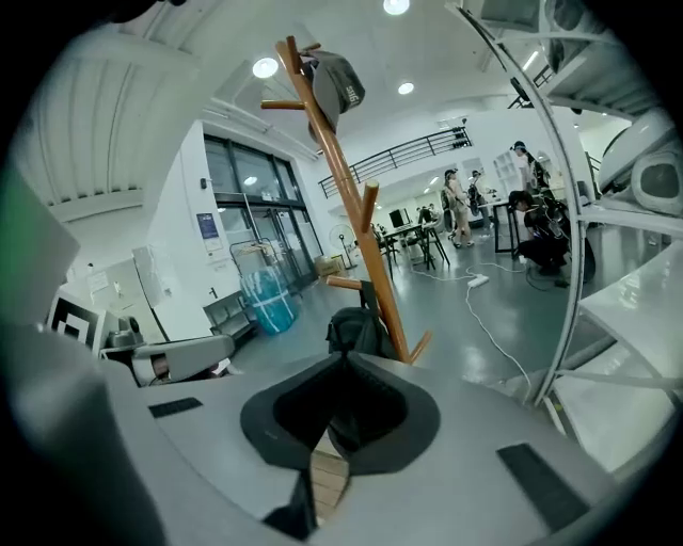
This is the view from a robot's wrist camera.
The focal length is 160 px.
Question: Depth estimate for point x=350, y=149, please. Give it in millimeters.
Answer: Roughly 5165mm

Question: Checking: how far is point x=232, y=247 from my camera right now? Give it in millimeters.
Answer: Roughly 2594mm

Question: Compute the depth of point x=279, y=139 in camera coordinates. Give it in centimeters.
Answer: Roughly 394.5cm

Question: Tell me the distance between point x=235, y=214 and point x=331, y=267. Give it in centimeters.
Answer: Roughly 288.3cm

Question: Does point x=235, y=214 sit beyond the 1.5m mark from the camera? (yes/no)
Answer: Yes

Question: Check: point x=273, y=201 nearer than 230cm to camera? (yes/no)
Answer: No

